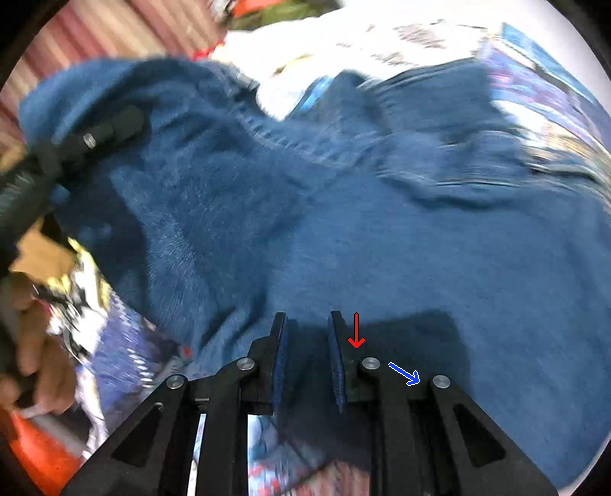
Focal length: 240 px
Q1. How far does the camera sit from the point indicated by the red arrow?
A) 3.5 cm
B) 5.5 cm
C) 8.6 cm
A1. C

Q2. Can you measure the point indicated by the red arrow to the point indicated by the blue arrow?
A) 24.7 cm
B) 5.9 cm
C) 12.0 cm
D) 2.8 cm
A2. D

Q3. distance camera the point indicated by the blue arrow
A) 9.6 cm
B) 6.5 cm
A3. B

